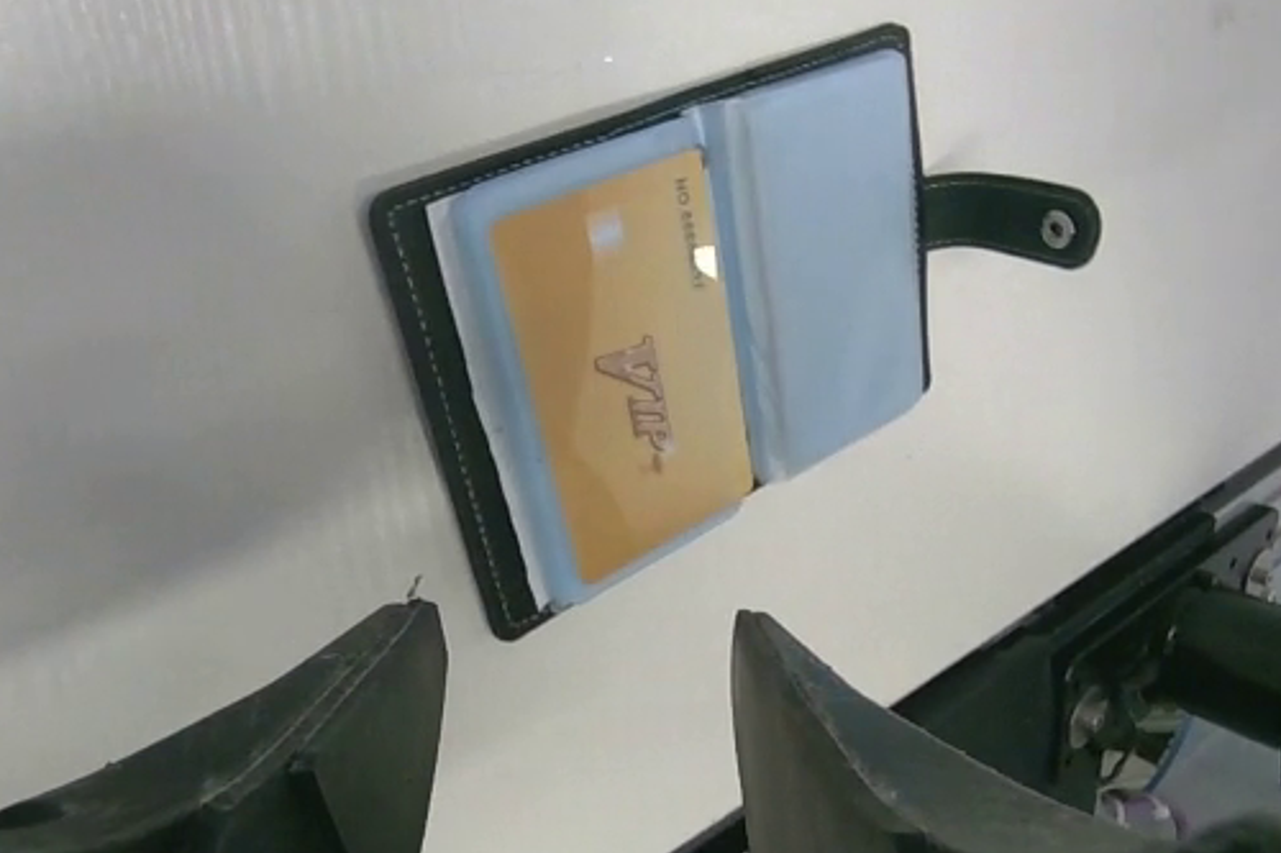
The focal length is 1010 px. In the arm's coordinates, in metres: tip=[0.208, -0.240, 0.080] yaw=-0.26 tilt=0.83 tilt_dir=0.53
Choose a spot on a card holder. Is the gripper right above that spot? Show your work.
Card holder: at (798, 144)
Going straight down, the gripper lands at: (378, 497)
Gap right in the image ~ 0.105 m
Gap up in the image ~ 0.068 m
Image right, in the arm's axes = (cos(yaw), sin(yaw)) = (cos(-0.26), sin(-0.26)) = (0.966, -0.257)
Image up, in the arm's axes = (-sin(yaw), cos(yaw)) = (0.257, 0.966)
Move = gap right * image right + gap up * image up = 0.105 * (0.966, -0.257) + 0.068 * (0.257, 0.966) = (0.119, 0.039) m
Goal = tip + move = (0.208, -0.240) + (0.119, 0.039) = (0.327, -0.201) m
Distance to move = sqrt(0.119**2 + 0.039**2) = 0.125 m
Lined up (within 0.02 m)? 0.125 >= 0.02, so no
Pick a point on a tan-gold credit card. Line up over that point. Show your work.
Tan-gold credit card: at (611, 283)
Going straight down, the gripper lands at: (378, 497)
Gap right in the image ~ 0.050 m
Gap up in the image ~ 0.040 m
Image right, in the arm's axes = (cos(yaw), sin(yaw)) = (cos(-0.26), sin(-0.26)) = (0.966, -0.257)
Image up, in the arm's axes = (-sin(yaw), cos(yaw)) = (0.257, 0.966)
Move = gap right * image right + gap up * image up = 0.050 * (0.966, -0.257) + 0.040 * (0.257, 0.966) = (0.059, 0.026) m
Goal = tip + move = (0.208, -0.240) + (0.059, 0.026) = (0.267, -0.214) m
Distance to move = sqrt(0.059**2 + 0.026**2) = 0.064 m
Lined up to begin with (within 0.02 m)? 0.064 >= 0.02, so no
